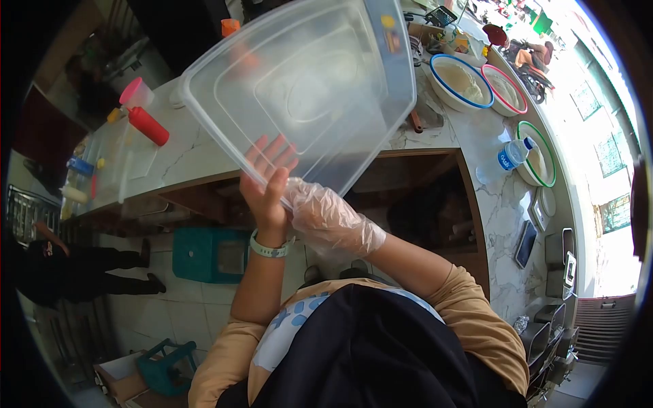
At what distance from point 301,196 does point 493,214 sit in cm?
59.2

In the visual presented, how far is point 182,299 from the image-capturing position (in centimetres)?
116.7

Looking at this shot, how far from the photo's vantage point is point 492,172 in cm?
51.8

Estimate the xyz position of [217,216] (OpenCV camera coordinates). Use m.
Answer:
(-0.566, 0.046, 0.988)

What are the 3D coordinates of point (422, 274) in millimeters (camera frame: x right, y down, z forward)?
(143, 98, 278)

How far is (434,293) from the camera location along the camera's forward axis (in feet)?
0.927

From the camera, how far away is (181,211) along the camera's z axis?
0.766m

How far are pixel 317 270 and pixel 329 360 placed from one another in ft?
3.576

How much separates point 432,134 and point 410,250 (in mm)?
447

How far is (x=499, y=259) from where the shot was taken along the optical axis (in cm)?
46.2

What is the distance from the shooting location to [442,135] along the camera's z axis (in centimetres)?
56.2

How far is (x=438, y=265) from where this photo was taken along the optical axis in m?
0.282

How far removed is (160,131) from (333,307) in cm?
72.6

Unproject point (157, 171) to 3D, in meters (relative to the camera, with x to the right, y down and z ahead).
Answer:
(-0.592, -0.127, 0.552)

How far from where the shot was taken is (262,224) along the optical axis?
0.897 ft

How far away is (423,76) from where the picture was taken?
618 millimetres

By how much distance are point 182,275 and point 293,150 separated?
93.9cm

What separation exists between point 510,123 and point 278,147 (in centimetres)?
94.6
